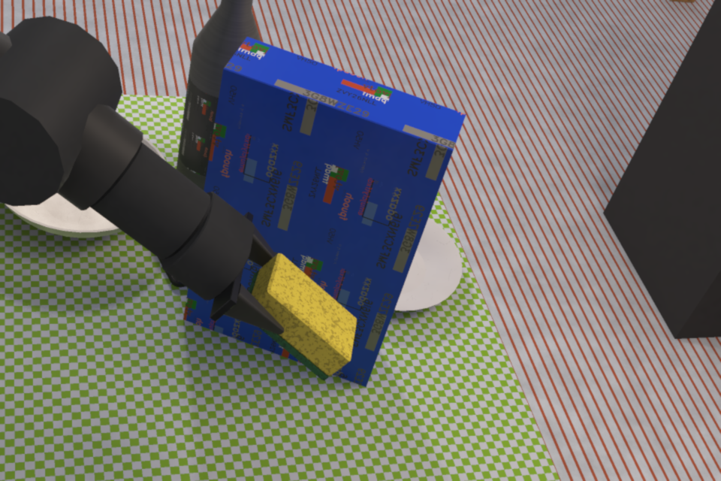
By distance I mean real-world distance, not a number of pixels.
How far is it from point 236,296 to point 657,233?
1728 millimetres

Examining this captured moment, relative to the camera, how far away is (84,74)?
70.1cm

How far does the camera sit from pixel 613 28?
10.530ft

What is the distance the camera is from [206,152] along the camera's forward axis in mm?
1118

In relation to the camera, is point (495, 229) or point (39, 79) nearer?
point (39, 79)

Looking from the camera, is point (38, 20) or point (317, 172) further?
point (317, 172)

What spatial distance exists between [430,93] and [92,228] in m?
1.730

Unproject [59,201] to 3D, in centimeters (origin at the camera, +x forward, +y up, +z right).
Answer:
(111.3, 4.2, -32.8)

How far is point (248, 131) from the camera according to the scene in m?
0.862

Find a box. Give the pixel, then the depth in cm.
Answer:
(327, 183), 87.5 cm

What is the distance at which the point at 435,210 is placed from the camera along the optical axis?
125.3cm

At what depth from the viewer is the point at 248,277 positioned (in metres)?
0.973

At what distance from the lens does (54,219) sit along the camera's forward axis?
1092 mm

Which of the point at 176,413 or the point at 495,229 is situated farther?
the point at 495,229

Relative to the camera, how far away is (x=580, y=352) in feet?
7.040

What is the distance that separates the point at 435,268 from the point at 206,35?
1.194 feet

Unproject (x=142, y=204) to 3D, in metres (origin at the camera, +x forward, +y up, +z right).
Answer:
(0.722, 0.026, -0.155)

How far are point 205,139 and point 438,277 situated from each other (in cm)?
30.1
